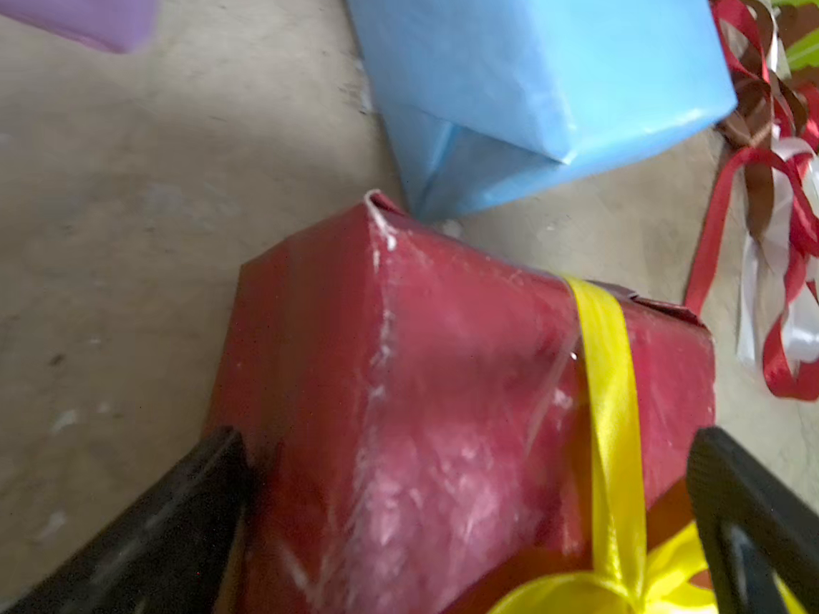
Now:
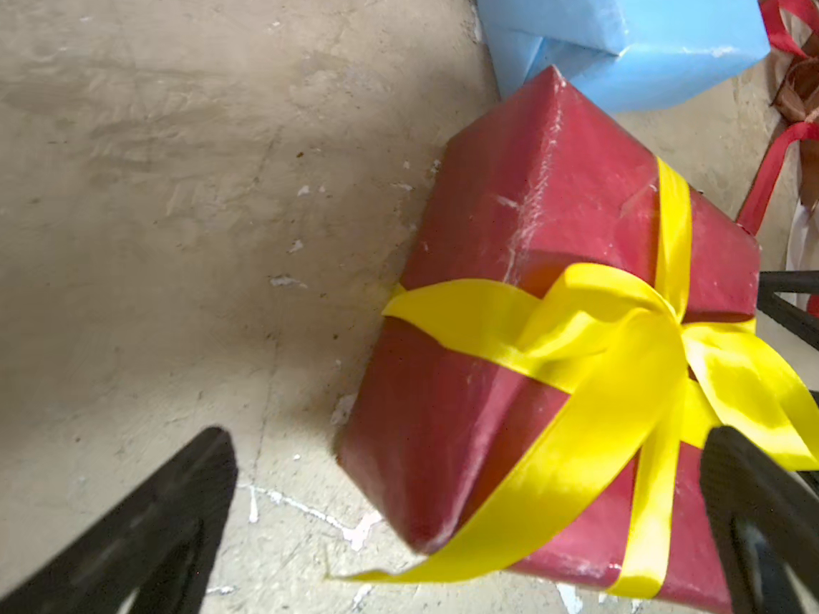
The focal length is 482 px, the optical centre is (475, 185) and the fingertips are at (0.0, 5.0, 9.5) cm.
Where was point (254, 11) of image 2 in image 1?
out of view
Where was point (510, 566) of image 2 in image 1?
out of view
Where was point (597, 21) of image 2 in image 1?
[529, 111]
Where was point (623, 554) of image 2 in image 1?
out of view
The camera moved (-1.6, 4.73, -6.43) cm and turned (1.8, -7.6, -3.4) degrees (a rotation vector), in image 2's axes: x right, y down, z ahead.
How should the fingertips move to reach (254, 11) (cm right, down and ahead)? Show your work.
In image 1: out of view, so can't triangulate
Depth by eye ~ 18.8 cm
Right of the camera ~ -8.6 cm
Down from the camera ~ -6.4 cm
Offset = (right, down, depth) - fingertips = (-8.6, -6.4, 18.8) - (0.0, 5.0, 9.5) = (-8.6, -11.4, 9.3) cm
Would the fingertips close on that exact spot? no
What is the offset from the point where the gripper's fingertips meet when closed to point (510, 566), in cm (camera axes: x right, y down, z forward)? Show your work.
In image 1: out of view, so can't triangulate
Depth by eye ~ 12.2 cm
Right of the camera ~ 0.9 cm
Down from the camera ~ 9.1 cm
Offset = (right, down, depth) - fingertips = (0.9, 9.1, 12.2) - (0.0, 5.0, 9.5) = (0.9, 4.1, 2.7) cm
Would the fingertips close on that exact spot? no
